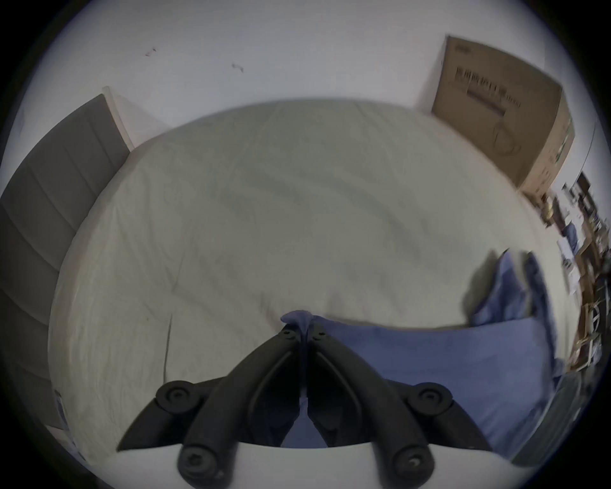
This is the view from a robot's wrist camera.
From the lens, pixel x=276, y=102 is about 566 millimetres away.
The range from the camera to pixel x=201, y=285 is 170 millimetres.
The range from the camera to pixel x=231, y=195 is 245 millimetres.
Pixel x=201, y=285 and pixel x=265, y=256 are 77 millimetres apart.
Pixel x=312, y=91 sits 566 millimetres from the camera.
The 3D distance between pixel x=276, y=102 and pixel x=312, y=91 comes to 157 millimetres.
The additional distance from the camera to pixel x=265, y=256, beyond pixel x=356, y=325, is 41 millimetres.
